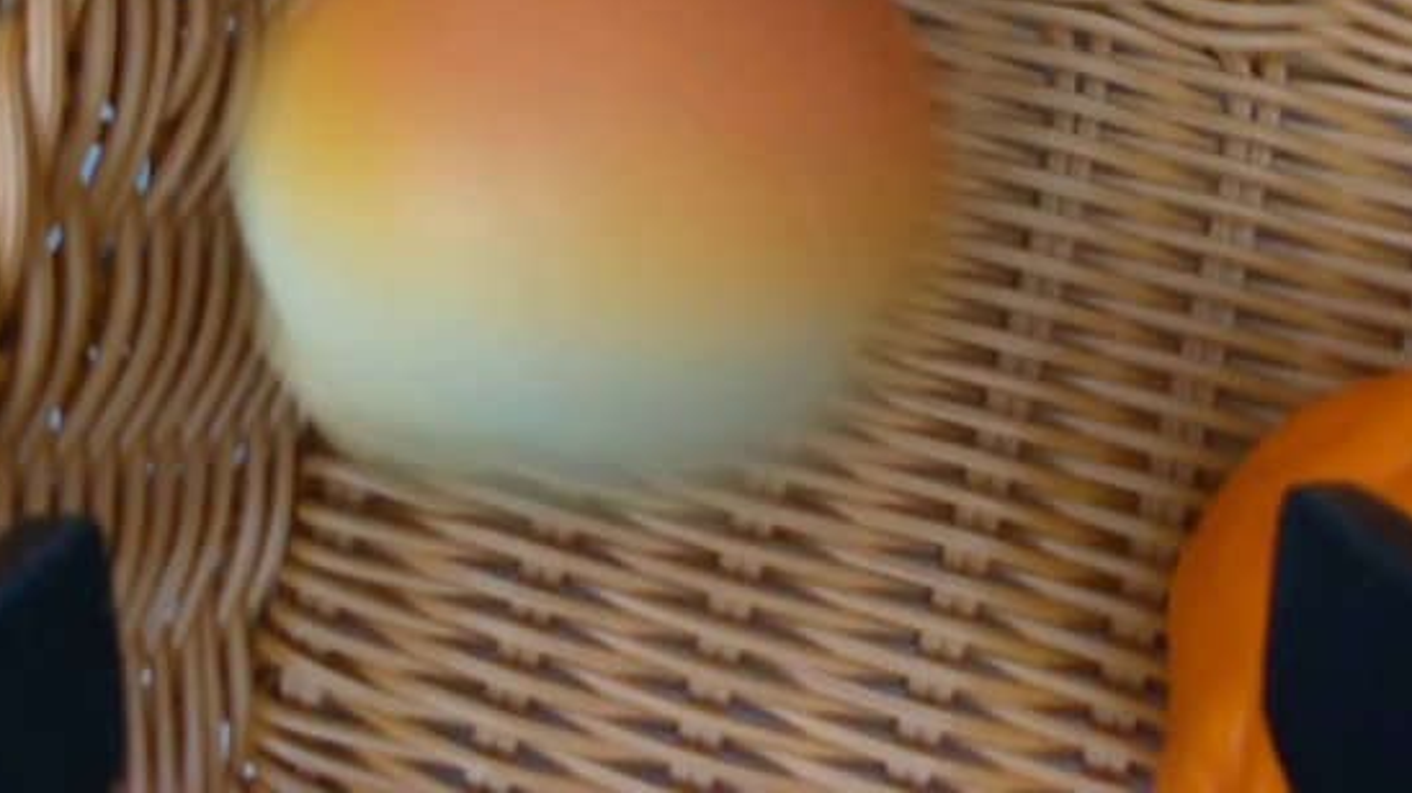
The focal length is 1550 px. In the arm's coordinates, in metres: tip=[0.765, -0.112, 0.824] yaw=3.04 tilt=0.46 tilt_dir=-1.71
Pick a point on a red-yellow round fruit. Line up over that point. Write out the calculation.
Red-yellow round fruit: pixel (593, 163)
Spot straight below the gripper: (657, 457)
Offset right in the picture ≈ -0.008 m
Offset up in the picture ≈ 0.034 m
Picture right, in the arm's axes = (cos(yaw), sin(yaw)) = (cos(3.04), sin(3.04)) = (-0.995, 0.101)
Picture up, in the arm's axes = (-sin(yaw), cos(yaw)) = (-0.101, -0.995)
Move = offset right × picture right + offset up × picture up = -0.008 × (-0.995, 0.101) + 0.034 × (-0.101, -0.995) = (0.005, -0.035) m
Target = tip + move = (0.765, -0.112) + (0.005, -0.035) = (0.770, -0.147) m
Length of the move = √(0.005² + (-0.035)²) = 0.035 m
Already lined up (within 0.02 m)? 0.035 ≥ 0.02, so no
